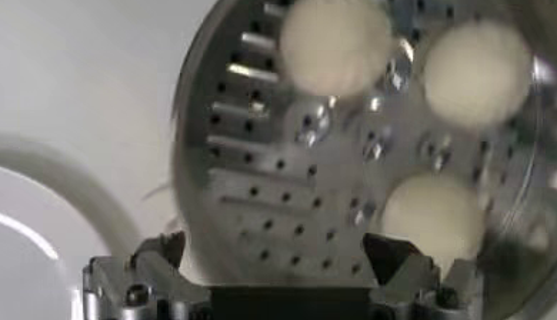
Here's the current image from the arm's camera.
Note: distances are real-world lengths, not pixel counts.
d(point (279,69), point (379,80)) = 7.5 centimeters
lens-to-point (103,136) distance = 45.4 centimeters
depth of point (279,69) = 33.2 centimeters
nearer item, point (379,80) vs point (80,233) = point (379,80)
distance camera to point (20,32) = 42.2 centimeters
point (499,122) distance from viewpoint = 34.7 centimeters
depth at point (104,179) = 46.1 centimeters
point-to-point distance point (20,32)–point (104,179) = 15.9 centimeters
